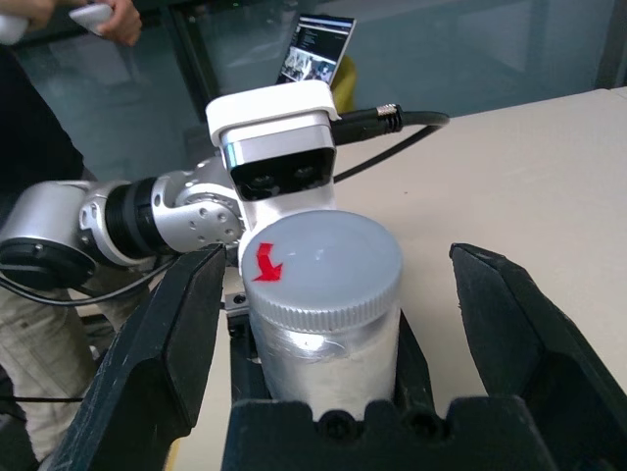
Wider than 80 mm? I mean the round grey cap. Answer in JSON.
Answer: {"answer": false}
Estimate the camera's range to the round grey cap. I need it in millimetres. Answer in JSON.
Answer: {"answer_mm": 120}
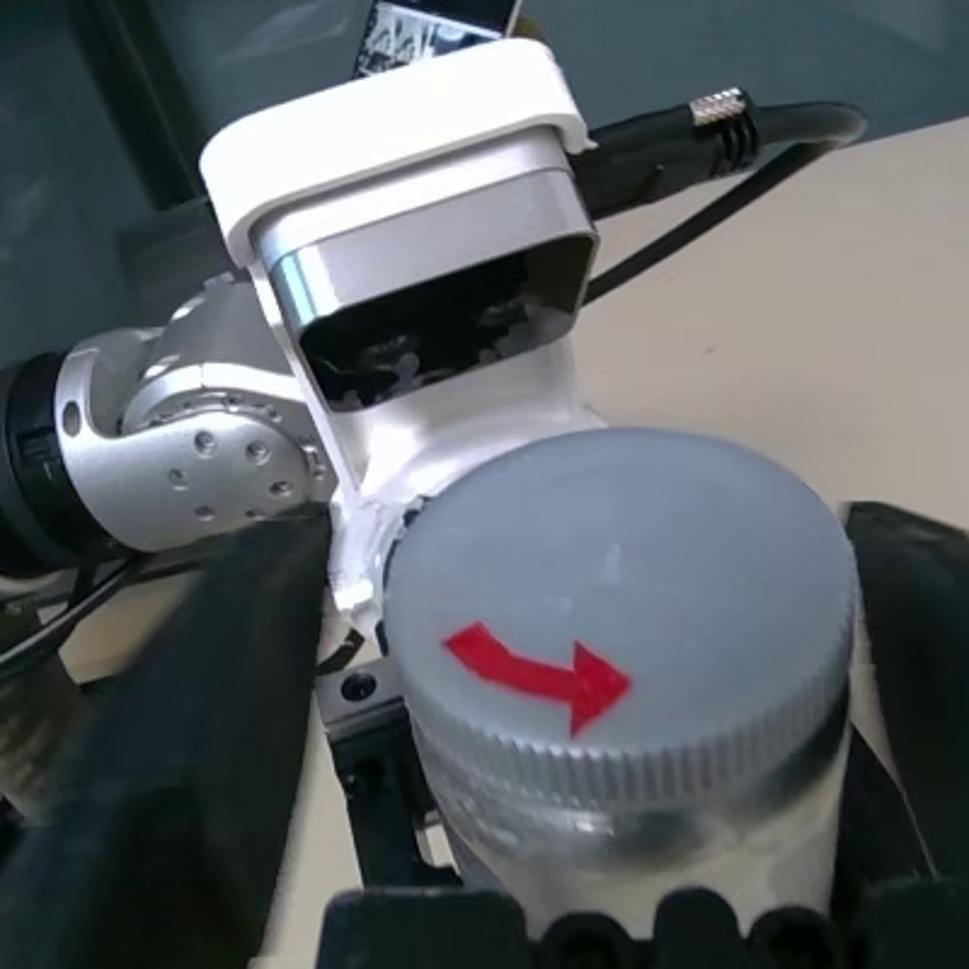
Estimate the camera's range to the round grey cap. I need it in millimetres. Answer in JSON.
Answer: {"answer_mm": 105}
